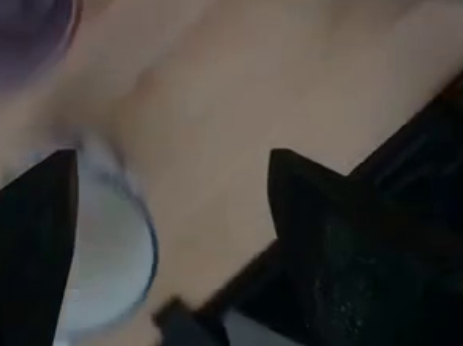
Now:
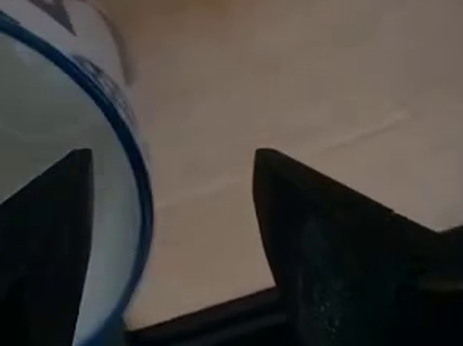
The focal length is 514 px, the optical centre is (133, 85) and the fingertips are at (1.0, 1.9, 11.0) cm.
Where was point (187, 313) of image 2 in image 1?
[209, 299]
